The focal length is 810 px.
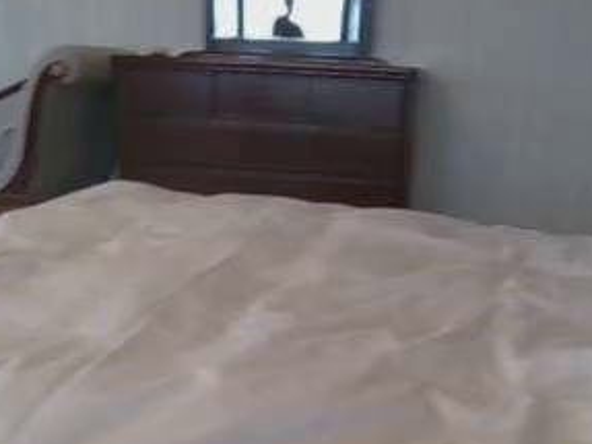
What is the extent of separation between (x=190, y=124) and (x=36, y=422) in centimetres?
260.0

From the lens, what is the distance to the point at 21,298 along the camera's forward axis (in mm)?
916

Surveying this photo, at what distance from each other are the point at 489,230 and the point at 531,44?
2.04m

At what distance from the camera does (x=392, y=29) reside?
3.42m

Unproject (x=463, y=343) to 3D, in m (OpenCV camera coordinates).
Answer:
(0.176, 0.128, 0.838)

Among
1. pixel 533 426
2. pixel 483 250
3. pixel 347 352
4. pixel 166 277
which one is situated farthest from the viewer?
pixel 483 250

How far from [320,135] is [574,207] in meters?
1.16

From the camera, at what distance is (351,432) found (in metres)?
0.62

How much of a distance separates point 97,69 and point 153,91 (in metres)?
0.22

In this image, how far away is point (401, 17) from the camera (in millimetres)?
3410

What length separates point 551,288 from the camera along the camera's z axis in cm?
110.3

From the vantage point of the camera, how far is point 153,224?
4.372 ft

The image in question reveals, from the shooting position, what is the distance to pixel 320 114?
3056 millimetres

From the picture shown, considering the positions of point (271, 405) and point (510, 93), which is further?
point (510, 93)

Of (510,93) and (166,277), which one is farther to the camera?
(510,93)

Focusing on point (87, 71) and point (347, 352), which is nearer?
point (347, 352)

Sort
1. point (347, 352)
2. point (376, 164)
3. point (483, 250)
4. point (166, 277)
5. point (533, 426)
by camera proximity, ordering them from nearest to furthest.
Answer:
point (533, 426), point (347, 352), point (166, 277), point (483, 250), point (376, 164)

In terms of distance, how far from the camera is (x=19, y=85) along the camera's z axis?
3.71m

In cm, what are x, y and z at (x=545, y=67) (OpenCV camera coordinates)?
(101.6, -62.4, 332.8)

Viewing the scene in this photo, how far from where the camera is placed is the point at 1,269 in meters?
1.04

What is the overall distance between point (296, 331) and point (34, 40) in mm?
3268

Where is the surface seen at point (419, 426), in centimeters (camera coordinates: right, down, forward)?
(10.1, 16.6, 64.1)

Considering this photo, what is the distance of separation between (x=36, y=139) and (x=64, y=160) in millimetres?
218
